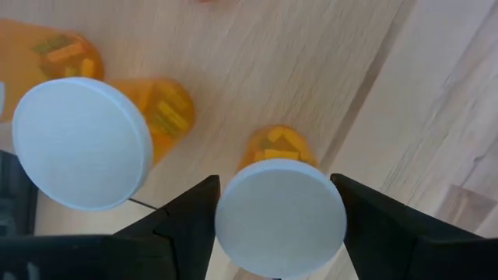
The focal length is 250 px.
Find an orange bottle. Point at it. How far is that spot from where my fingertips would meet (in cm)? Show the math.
Where the fingertips would meet: pixel (274, 186), depth ≈ 11.0 cm
Orange bottle: pixel (281, 210), depth ≈ 8.1 cm
Ahead = object depth − fingertip depth = 8.1 − 11.0 = -2.9 cm
Right of the fingertips ≈ -0.1 cm
Down from the fingertips ≈ 0.3 cm
Distance = √(ahead² + right² + down²) = √((-2.9)² + (-0.1)² + 0.3²) = 2.9 cm
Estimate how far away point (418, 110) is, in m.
0.18
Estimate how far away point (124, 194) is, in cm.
8.6
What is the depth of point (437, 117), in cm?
17.9
